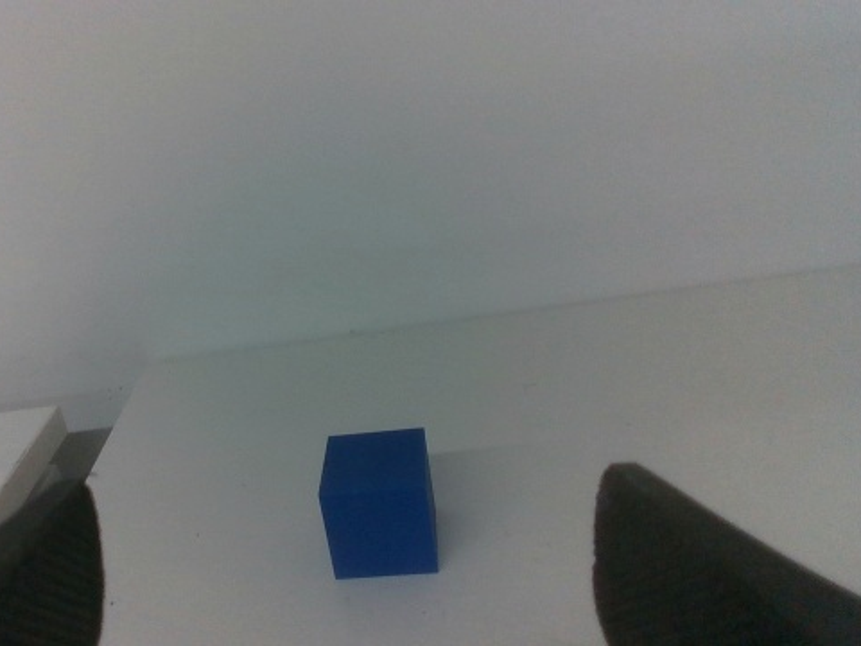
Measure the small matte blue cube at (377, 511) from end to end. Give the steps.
Actual size ≈ 6.8 cm
Edges: (371, 434), (382, 575)
Size in pixels = √((382 - 371)² + (575 - 434)²) = 141 px
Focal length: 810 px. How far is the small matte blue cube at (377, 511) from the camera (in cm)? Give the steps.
Distance = focal length · actual size / size in pixels = 810 · 6.8 / 141 = 39.1 cm
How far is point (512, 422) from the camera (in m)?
0.495
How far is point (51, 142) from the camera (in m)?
0.592
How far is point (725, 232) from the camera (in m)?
0.600
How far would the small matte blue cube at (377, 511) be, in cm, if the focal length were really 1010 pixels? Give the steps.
Distance = focal length · actual size / size in pixels = 1010 · 6.8 / 141 = 48.7 cm
